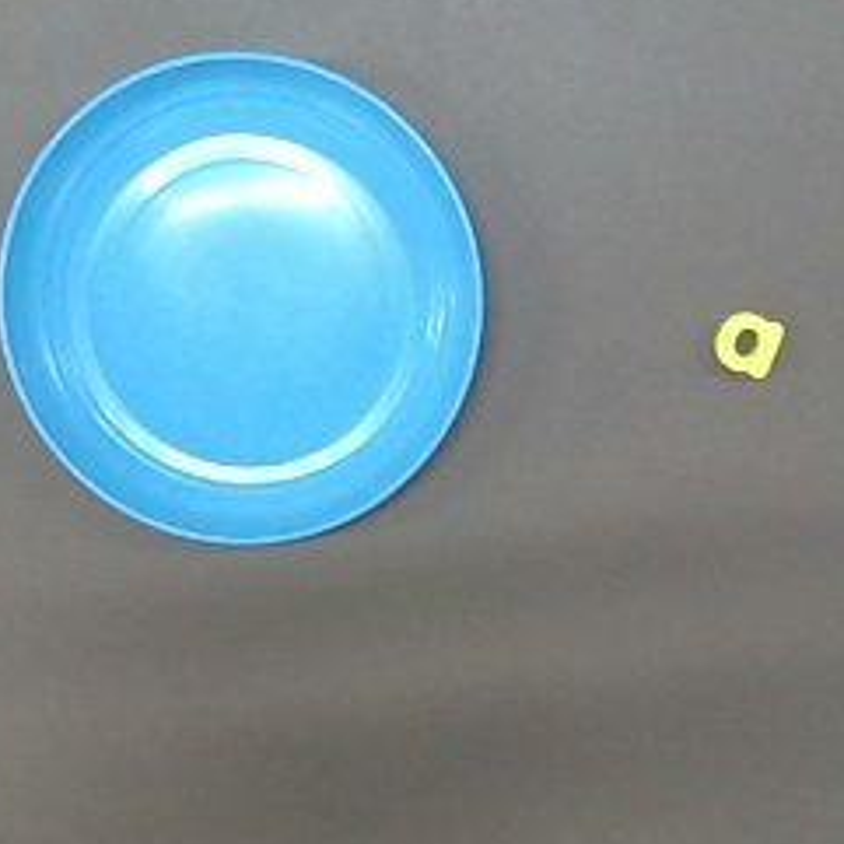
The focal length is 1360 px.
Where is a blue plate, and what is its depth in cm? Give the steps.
Pixel: (236, 253)
Edges: (67, 125), (414, 471)
Size in pixels = √((414 - 67)² + (471 - 125)²) = 490 px
Actual size ≈ 19.7 cm
Distance from the camera = focal length · actual size / size in pixels = 1360 · 19.7 / 490 = 54.7 cm
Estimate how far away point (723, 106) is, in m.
0.551
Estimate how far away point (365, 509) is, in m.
0.560
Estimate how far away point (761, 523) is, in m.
0.581
